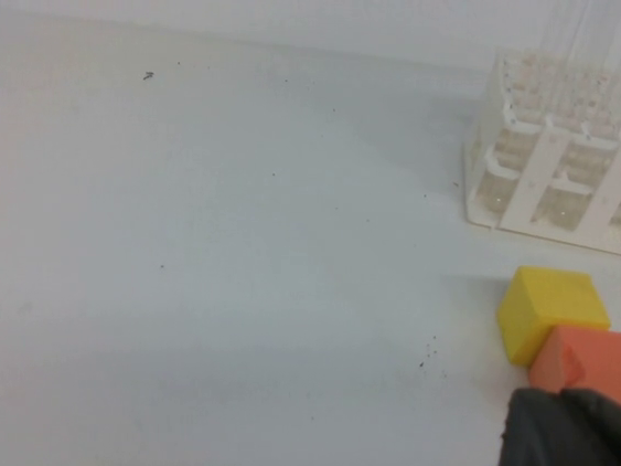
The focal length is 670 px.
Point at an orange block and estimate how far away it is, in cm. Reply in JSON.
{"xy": [602, 361], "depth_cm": 26.9}
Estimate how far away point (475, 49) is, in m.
0.552
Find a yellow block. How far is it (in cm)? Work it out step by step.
Pixel: (544, 298)
Opposite edges: (500, 327), (592, 284)
Size in pixels = sqrt((592 - 500)^2 + (327 - 284)^2) = 102 px
Real size: about 4.7 cm
Distance = focal length * real size / size in pixels = 670 * 4.7 / 102 = 30.9 cm
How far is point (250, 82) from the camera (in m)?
0.494
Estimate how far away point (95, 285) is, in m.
0.310
